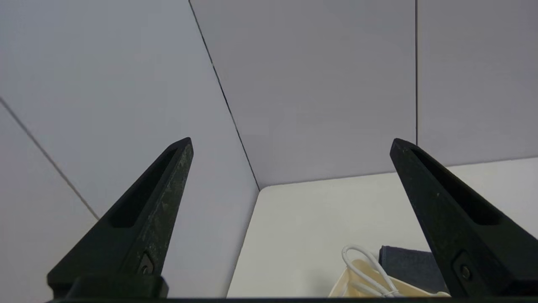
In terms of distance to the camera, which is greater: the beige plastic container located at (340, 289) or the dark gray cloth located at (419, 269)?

dark gray cloth

